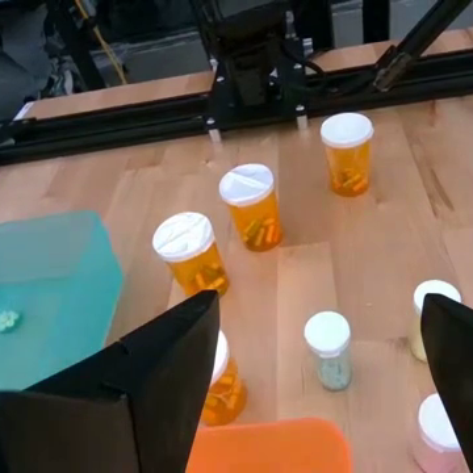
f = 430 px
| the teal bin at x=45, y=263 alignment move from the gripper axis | left by 232mm / down by 98mm |
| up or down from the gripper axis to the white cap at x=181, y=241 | down |
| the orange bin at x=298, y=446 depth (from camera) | 220mm |
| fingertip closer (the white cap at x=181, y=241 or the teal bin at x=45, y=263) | the white cap |
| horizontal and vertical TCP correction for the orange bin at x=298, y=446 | left by 2mm / down by 120mm |
